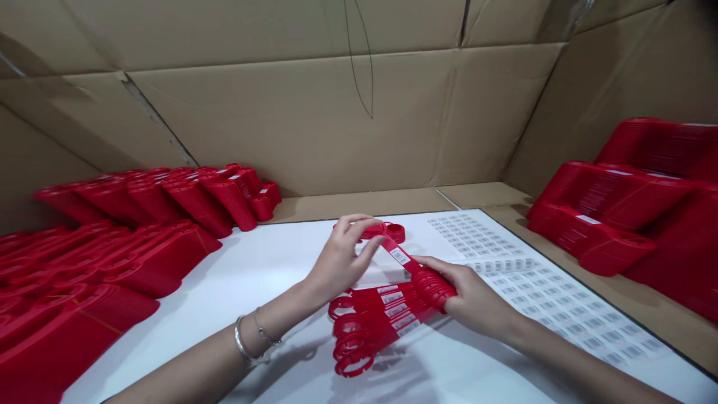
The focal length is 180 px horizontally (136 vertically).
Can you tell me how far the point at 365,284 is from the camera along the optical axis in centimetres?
29.1

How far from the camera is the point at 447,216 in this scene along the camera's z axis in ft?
1.489

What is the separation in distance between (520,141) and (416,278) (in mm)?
626

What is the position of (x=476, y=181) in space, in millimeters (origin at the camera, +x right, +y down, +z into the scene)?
(388, -87, 634)

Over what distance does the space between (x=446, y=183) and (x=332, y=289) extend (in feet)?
1.912

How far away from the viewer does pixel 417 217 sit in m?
0.457

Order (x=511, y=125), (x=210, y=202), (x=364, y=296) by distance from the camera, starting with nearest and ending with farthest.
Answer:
(x=364, y=296) → (x=210, y=202) → (x=511, y=125)

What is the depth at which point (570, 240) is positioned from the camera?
317mm

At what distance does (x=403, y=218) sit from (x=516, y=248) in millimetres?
231

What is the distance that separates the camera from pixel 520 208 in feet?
1.532

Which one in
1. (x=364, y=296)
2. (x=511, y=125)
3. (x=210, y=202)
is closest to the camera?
(x=364, y=296)

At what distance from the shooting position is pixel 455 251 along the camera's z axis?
344mm

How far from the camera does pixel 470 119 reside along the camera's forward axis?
49.1cm

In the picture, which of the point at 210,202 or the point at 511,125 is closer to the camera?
the point at 210,202

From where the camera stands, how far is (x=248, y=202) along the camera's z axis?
448 millimetres

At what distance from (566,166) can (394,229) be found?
36.3 cm

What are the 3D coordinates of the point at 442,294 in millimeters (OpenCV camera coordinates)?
(80, 132, 189)

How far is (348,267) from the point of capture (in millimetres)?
202

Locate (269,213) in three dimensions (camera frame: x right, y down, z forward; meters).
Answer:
(-0.262, 0.051, 0.496)

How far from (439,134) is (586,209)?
37.9cm

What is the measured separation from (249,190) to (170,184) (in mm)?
141
